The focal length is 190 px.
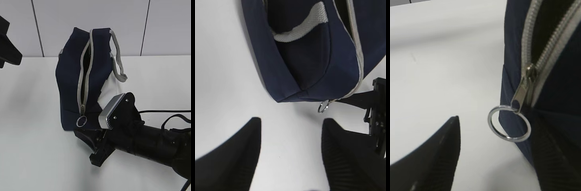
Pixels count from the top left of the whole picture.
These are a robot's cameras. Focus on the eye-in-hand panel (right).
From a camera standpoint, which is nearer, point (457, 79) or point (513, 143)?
point (513, 143)

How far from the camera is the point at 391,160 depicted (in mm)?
215

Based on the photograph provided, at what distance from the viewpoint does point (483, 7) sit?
58.1 centimetres

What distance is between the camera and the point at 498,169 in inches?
7.77

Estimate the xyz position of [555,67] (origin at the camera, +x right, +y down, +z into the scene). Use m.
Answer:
(0.037, -0.015, 0.099)

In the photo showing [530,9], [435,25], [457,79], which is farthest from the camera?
[435,25]

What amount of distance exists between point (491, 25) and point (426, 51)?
18.1 centimetres

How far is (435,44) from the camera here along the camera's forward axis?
0.411 meters

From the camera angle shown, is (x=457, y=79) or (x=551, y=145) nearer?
(x=551, y=145)

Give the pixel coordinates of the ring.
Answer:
[509,124]

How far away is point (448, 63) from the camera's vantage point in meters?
0.354

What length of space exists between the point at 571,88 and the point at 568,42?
0.027 meters

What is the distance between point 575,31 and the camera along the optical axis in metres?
0.087

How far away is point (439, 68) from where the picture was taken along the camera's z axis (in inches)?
13.45

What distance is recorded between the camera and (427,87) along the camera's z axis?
304 millimetres

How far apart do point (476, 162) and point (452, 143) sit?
0.375 feet

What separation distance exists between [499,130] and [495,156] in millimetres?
34

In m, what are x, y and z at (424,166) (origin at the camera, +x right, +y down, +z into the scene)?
(-0.021, 0.025, 0.071)
